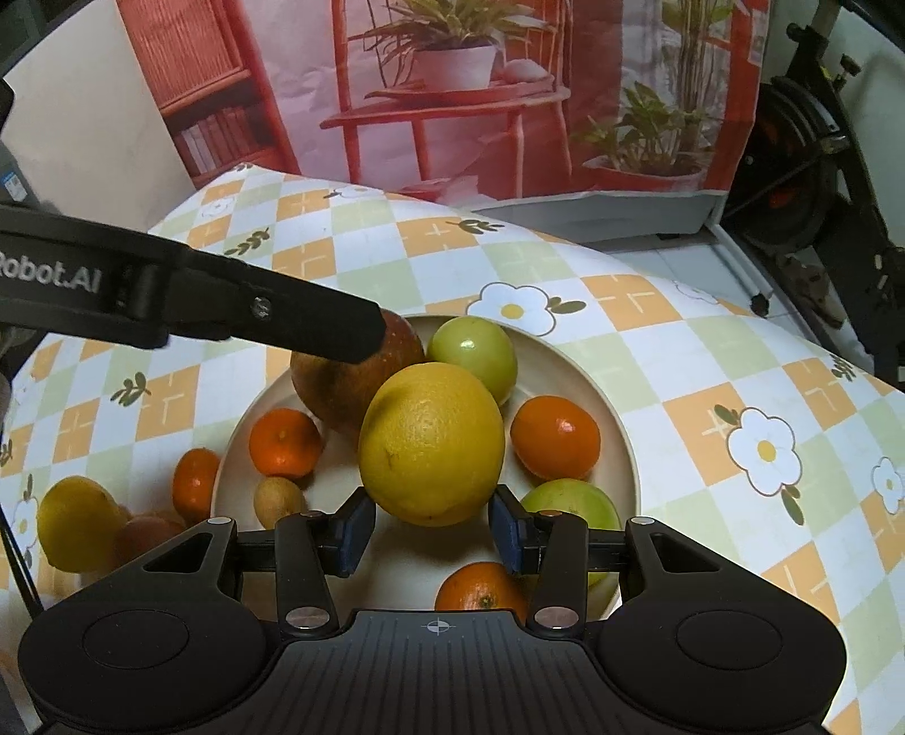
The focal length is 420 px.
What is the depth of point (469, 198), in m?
0.804
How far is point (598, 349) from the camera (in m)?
0.238
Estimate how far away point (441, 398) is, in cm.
12.7
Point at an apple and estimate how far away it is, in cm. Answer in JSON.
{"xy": [334, 396], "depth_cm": 17.9}
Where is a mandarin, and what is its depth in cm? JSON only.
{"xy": [554, 435], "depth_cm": 17.4}
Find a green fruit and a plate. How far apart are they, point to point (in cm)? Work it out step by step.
Green fruit: at (472, 350), depth ≈ 18.9 cm
Plate: at (554, 362), depth ≈ 20.6 cm
Difference across the image ≈ 4.3 cm
Depth difference = 20.6 - 18.9 = 1.7 cm
Straight-line distance = sqrt(difference across the image^2 + depth difference^2) = sqrt(4.3^2 + 1.7^2) = 4.6 cm
